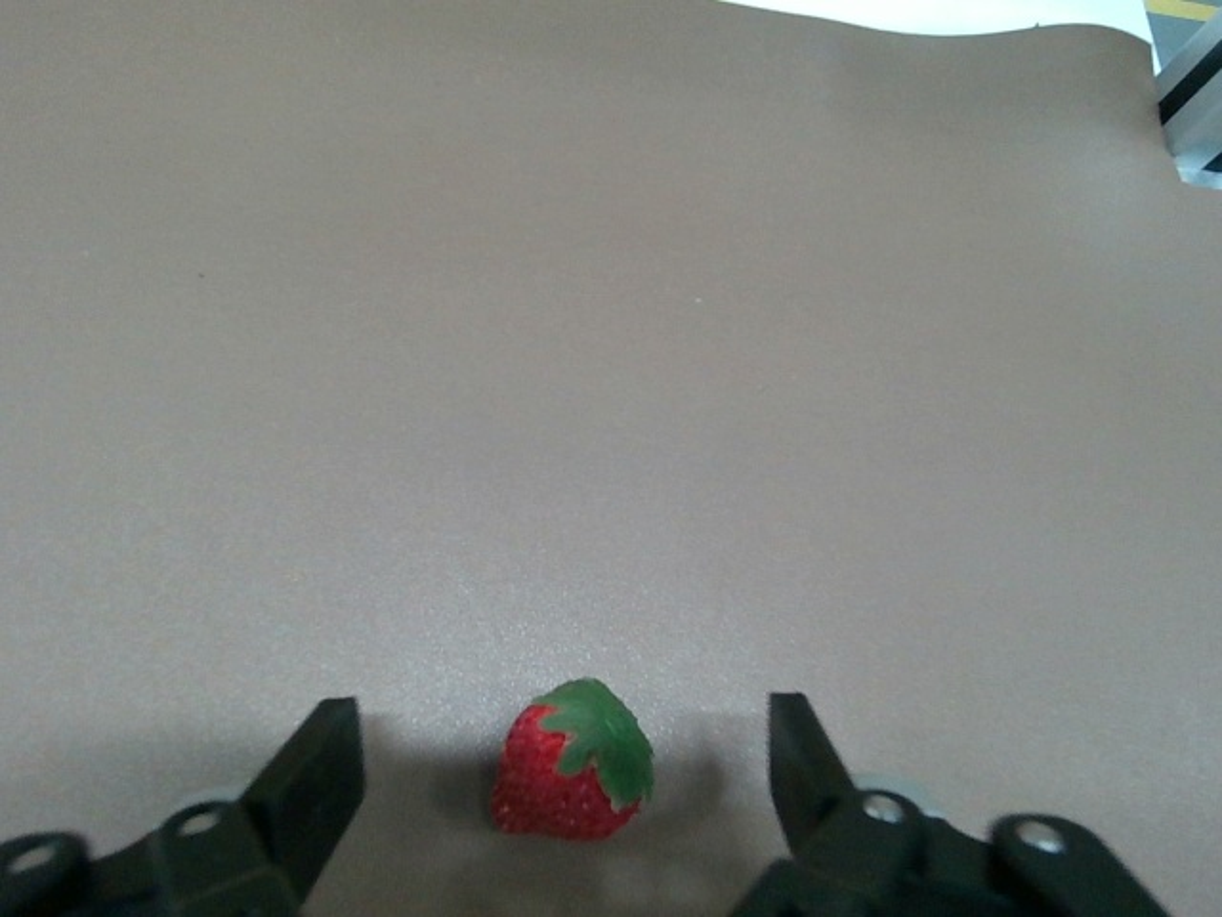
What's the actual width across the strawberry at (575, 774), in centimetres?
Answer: About 3.1cm.
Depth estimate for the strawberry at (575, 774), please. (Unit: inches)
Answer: About 5.8in.
